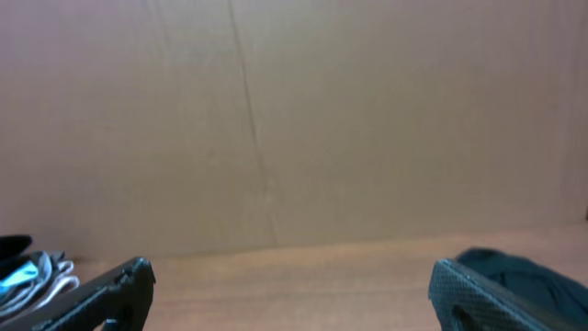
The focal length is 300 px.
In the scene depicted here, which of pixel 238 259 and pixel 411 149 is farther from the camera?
pixel 238 259

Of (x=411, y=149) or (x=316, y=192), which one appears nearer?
(x=411, y=149)

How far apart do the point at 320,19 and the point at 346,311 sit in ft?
1.655

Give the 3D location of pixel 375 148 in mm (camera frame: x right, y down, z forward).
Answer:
(171, -32, 606)

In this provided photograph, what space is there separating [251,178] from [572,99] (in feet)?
2.091

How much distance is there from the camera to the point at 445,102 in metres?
0.567

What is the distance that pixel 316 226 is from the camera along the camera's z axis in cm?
67.5

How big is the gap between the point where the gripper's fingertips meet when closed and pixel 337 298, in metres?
0.471

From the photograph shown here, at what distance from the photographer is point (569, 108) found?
21.89 inches

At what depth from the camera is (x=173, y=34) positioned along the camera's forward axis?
552 millimetres

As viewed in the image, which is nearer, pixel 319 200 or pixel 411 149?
pixel 411 149

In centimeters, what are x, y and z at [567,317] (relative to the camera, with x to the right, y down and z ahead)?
(37.4, 20.8, 40.2)

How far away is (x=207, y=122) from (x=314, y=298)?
15.53 inches

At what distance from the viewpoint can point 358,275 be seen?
1.852ft

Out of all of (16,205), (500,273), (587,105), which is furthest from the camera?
(16,205)

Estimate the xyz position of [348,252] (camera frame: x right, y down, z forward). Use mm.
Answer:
(124, 190, 642)

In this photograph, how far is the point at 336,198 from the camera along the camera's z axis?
64.8 cm

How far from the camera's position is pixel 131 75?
581mm

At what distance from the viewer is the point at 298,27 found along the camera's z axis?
1.778 feet

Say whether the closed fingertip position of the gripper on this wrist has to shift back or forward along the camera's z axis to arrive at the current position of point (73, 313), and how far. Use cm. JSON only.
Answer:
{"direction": "back", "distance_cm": 3.3}

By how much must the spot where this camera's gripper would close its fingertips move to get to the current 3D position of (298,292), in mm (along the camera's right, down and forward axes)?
(13, 201, 449)

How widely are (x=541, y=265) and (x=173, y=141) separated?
0.732 metres

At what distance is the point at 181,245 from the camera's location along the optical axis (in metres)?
0.717

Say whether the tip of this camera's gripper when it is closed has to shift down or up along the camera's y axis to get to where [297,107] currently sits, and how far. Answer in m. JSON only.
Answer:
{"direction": "up", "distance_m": 0.147}

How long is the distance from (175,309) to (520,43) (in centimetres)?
78.9

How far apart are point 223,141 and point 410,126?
1.239 feet

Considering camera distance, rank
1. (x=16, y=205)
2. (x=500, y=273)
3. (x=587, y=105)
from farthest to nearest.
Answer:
(x=16, y=205), (x=587, y=105), (x=500, y=273)
